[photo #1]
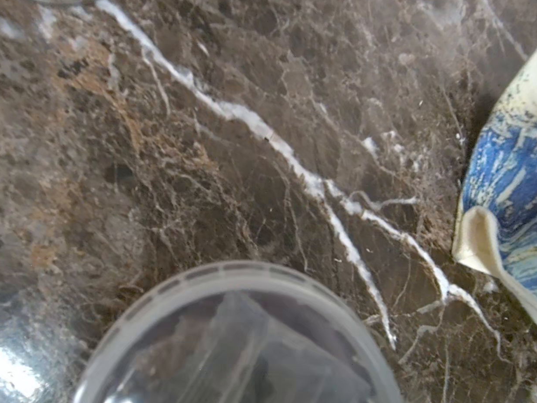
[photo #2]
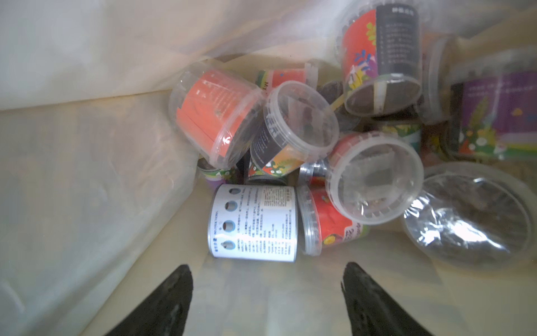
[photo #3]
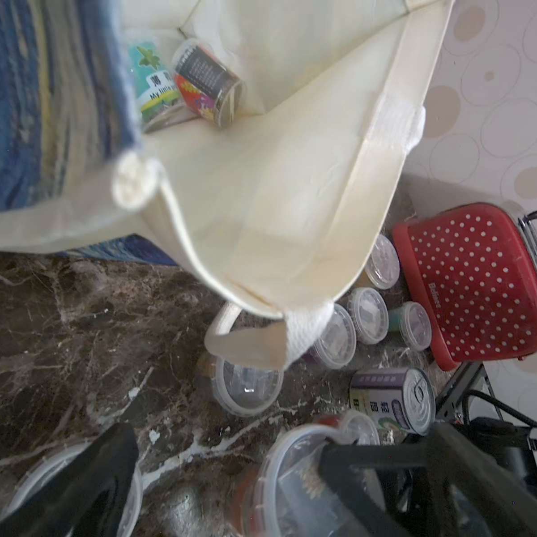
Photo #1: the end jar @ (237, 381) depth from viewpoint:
6.1cm
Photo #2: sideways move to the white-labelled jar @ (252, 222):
1.5cm to the left
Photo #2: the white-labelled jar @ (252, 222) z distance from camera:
17.3cm
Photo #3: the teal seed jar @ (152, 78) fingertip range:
30.8cm
